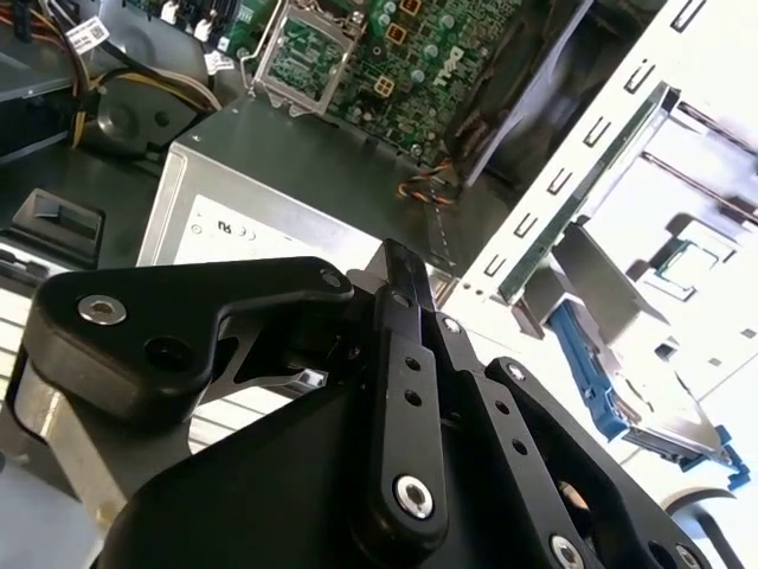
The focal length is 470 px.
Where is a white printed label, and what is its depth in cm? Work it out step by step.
Location: (90, 32)
Edges: (72, 44), (104, 25)
Size in the image = √((104 − 72)² + (44 − 25)²) = 37 px
True size ≈ 2.2 cm
Distance from the camera = focal length × true size / size in the image = 470 × 2.2 / 37 = 27.9 cm
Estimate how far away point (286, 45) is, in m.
0.302
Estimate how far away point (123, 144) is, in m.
0.345
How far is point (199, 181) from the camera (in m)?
0.205
